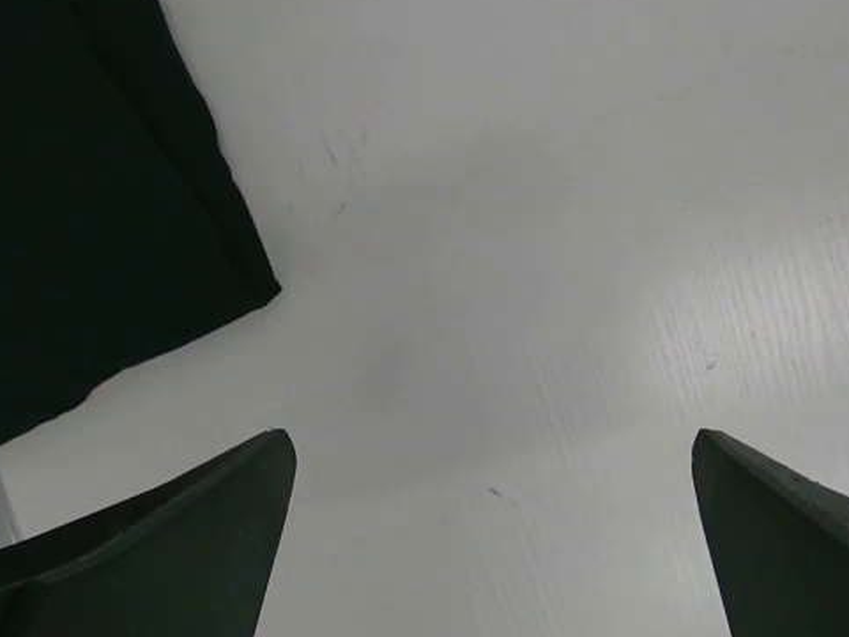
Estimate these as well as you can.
Prompt: I need to line up with the folded black t-shirt at (69, 214). How far sideways?
Options: 211 millimeters right | 211 millimeters left
Response: 211 millimeters left

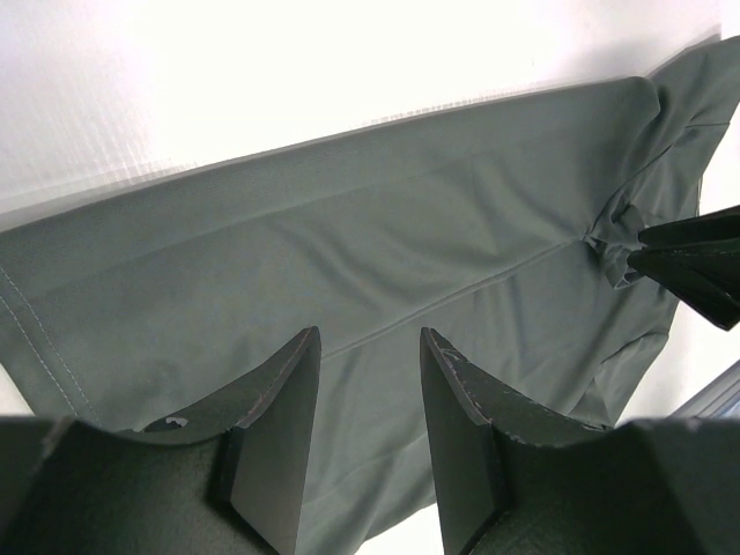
Prompt: I need to line up with the grey t-shirt at (348, 231). How far sideways?
Response: 12 millimeters left.

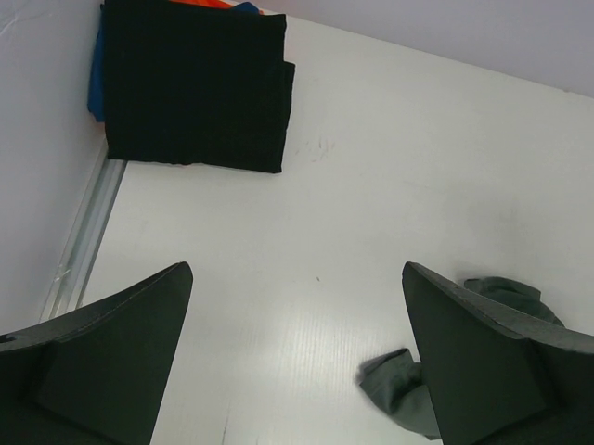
Prompt: I need to line up with the black t-shirt at (196, 83). How far sideways?
Options: 135 millimeters left | 135 millimeters right
Response: 135 millimeters left

